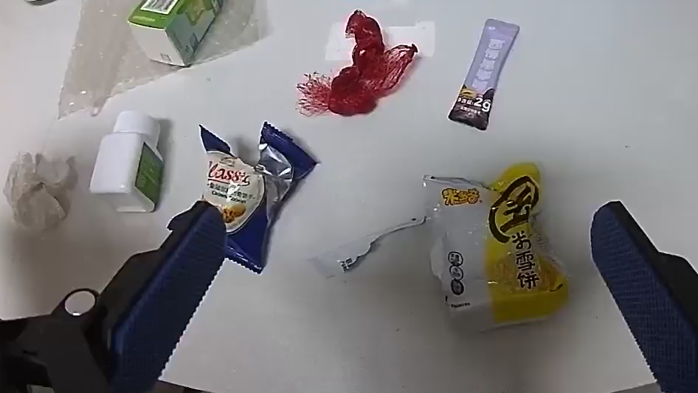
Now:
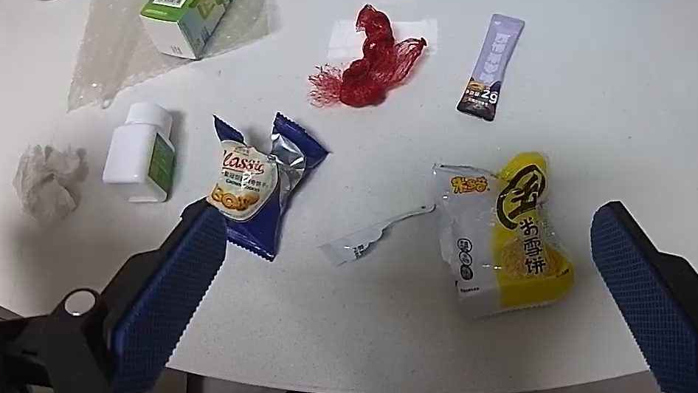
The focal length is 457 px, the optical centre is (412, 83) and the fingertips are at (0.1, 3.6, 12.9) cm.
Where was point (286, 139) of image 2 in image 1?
[274, 149]
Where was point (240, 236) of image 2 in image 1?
[228, 248]
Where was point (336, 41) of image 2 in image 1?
[327, 47]
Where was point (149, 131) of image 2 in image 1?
[136, 140]
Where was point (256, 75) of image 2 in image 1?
[245, 83]
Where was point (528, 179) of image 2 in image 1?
[521, 191]
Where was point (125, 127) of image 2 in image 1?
[113, 136]
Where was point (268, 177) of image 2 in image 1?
[254, 189]
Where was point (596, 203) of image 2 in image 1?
[595, 205]
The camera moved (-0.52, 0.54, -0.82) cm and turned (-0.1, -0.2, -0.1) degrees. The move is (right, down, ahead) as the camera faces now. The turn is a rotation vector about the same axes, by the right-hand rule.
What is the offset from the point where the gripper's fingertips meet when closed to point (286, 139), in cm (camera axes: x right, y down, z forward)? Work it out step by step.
Match in image 1: (274, 149)
Lens distortion: too large to triangulate
Estimated depth ≈ 30.3 cm
Right of the camera ≈ -8.7 cm
Down from the camera ≈ 3.8 cm
From the fingertips = (right, down, depth) − fingertips = (-8.7, 3.8, 30.3) − (0.1, 3.6, 12.9) = (-8.8, 0.2, 17.4) cm
Would closing now pinch that exact spot? no
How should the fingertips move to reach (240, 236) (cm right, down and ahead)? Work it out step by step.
Match in image 1: (228, 248)
Lens distortion: too large to triangulate
Estimated depth ≈ 26.2 cm
Right of the camera ≈ -10.9 cm
Down from the camera ≈ 9.7 cm
From the fingertips = (right, down, depth) − fingertips = (-10.9, 9.7, 26.2) − (0.1, 3.6, 12.9) = (-11.0, 6.1, 13.3) cm
Would closing now pinch that exact spot? no
